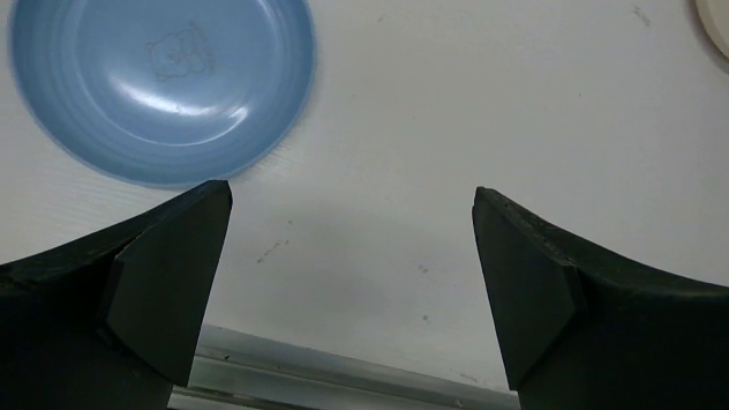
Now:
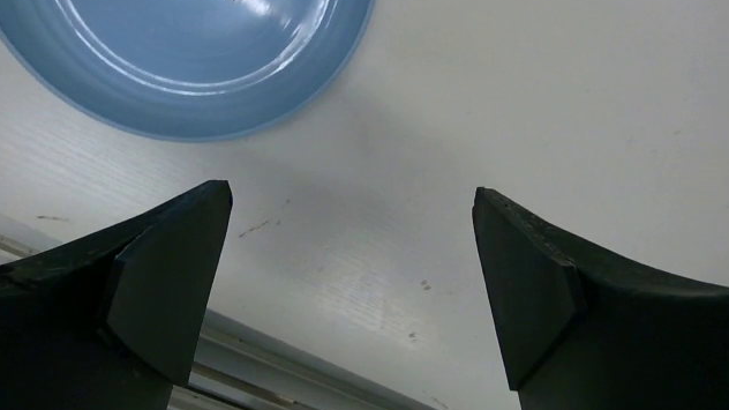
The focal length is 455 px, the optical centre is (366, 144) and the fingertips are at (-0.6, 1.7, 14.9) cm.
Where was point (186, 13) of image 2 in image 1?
[179, 93]
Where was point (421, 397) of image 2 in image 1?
[450, 376]
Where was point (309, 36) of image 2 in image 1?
[274, 90]
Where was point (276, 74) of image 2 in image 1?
[253, 122]
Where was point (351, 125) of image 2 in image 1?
[323, 149]
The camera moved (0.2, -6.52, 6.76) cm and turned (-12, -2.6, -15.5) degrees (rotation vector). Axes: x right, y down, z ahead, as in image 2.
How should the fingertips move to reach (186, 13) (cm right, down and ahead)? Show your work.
In image 1: (179, 93)
Lens distortion: small
With the camera's turn undone = (179, 93) rotated by (12, 2.6, 15.5) degrees = (227, -53)
Parallax in y = -53 - 13 = -66 px
Pixels from centre = -53 - 144 = -197 px
Depth = (focal length × move down - pixels from centre × move ahead) / parallax = (455 × (-6.52) - (-197) × 6.76) / (-66) = (-2966.6 - (-1331.72)) / (-66) = -1634.88 / (-66) = 24.8 cm
Right of the camera = (x - centre x) × depth / focal length = (186 - 366) × 24.8 / 455 = -9.8 cm
Down from the camera = (y - centre y) × depth / focal length = (13 - 144) × 24.8 / 455 = -7.1 cm
Offset = (right, down, depth) - fingertips = (-9.8, -7.1, 24.8) - (-0.6, 1.7, 14.9) = (-9.2, -8.8, 9.9) cm
Between the fingers? no
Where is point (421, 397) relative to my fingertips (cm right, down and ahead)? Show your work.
In image 1: (450, 376)
Lens distortion: small
With the camera's turn undone = (450, 376) rotated by (12, 2.6, 15.5) degrees = (415, 283)
Parallax in y = 283 - 397 = -114 px
Pixels from centre = 283 - 144 = 139 px
Depth = (focal length × move down - pixels from centre × move ahead) / parallax = (455 × (-6.52) - 139 × 6.76) / (-114) = (-2966.6 - 939.64) / (-114) = -3906.24 / (-114) = 34.3 cm
Right of the camera ≈ 4.2 cm
Down from the camera ≈ 19.3 cm
Offset = (right, down, depth) - fingertips = (4.2, 19.3, 34.3) - (-0.6, 1.7, 14.9) = (4.8, 17.6, 19.4) cm
Between the fingers? no
